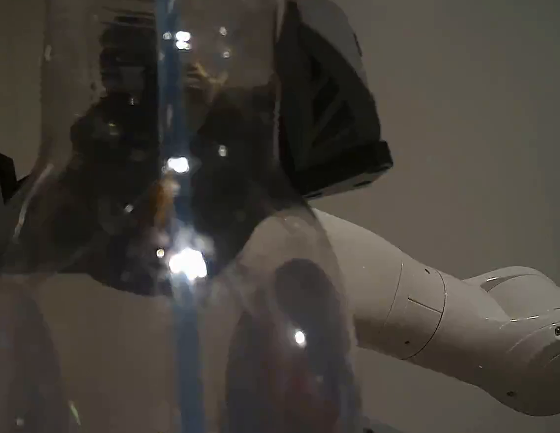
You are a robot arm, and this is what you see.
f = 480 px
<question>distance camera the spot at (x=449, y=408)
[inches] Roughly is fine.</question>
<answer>The camera is separated from the spot at (x=449, y=408) by 26 in.</answer>
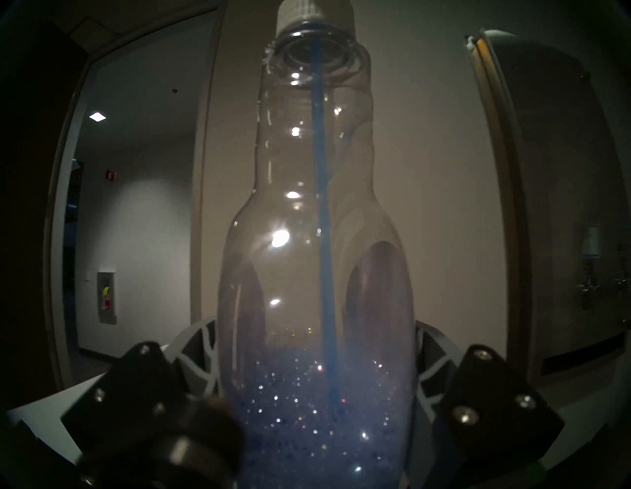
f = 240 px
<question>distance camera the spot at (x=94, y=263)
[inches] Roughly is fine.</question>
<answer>The camera is separated from the spot at (x=94, y=263) by 103 in.</answer>
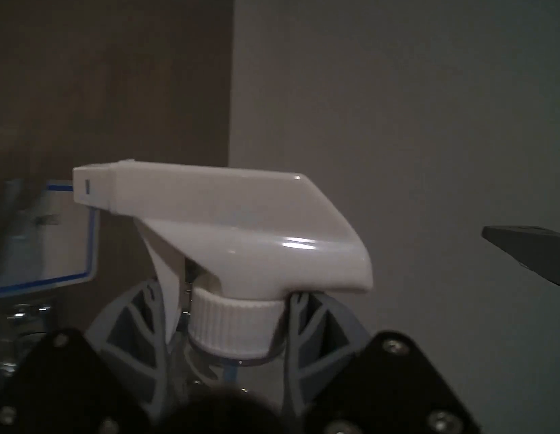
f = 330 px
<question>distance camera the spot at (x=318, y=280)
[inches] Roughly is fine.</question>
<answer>The camera is separated from the spot at (x=318, y=280) by 4 in.</answer>
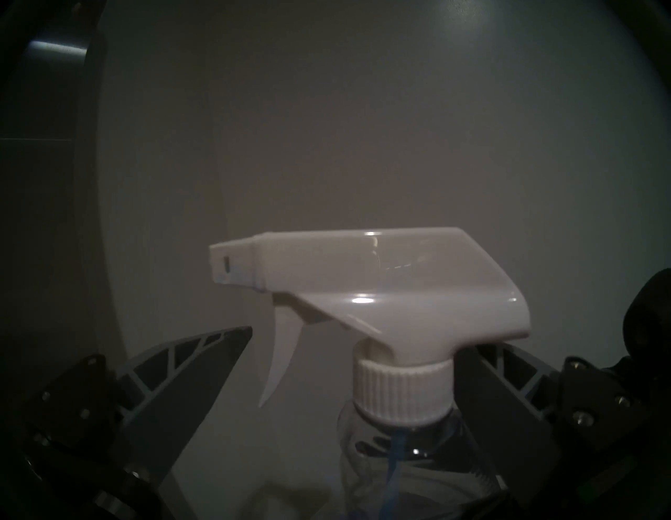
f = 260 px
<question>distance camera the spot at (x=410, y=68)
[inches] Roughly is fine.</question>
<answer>The camera is separated from the spot at (x=410, y=68) by 14 in.</answer>
